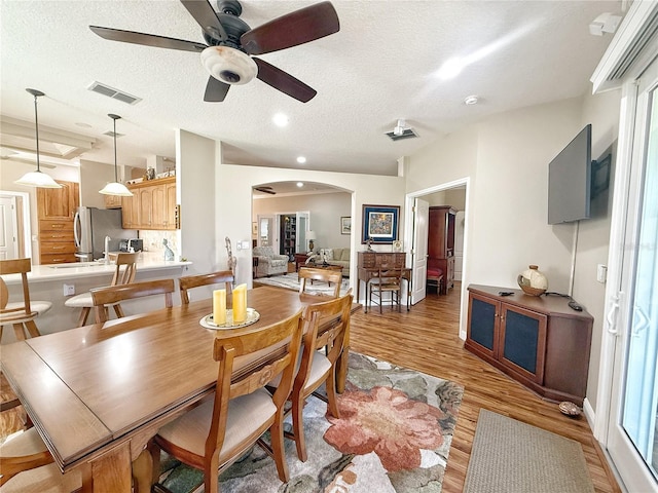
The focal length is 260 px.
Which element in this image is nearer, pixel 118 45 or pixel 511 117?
pixel 118 45

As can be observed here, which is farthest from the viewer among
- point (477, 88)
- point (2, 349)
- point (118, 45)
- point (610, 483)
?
point (477, 88)

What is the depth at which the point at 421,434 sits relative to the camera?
1.83m

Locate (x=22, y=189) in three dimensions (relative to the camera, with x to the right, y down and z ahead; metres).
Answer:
(-6.00, -1.12, 5.09)

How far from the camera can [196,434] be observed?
1153mm

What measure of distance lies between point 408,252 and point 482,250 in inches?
75.2

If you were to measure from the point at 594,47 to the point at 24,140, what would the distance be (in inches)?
261

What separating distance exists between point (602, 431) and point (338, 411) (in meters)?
1.76

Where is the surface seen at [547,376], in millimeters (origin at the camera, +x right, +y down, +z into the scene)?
(1886, 1123, 2248)

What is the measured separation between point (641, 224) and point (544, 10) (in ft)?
4.75

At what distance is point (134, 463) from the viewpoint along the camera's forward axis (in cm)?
108

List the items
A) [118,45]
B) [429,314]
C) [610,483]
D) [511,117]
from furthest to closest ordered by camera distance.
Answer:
1. [429,314]
2. [511,117]
3. [118,45]
4. [610,483]

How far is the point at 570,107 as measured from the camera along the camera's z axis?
269 centimetres

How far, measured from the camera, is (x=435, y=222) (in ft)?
19.9

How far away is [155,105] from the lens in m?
2.98

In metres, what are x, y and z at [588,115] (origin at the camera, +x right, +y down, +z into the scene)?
(2.44, -1.23, 2.45)

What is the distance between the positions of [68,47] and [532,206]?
14.9 feet

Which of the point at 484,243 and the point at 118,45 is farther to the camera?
the point at 484,243

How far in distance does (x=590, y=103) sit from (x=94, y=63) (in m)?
4.45

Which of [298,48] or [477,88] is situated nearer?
[298,48]

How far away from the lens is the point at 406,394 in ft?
7.46

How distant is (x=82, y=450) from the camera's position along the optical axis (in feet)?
2.38

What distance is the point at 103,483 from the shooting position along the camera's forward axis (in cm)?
83
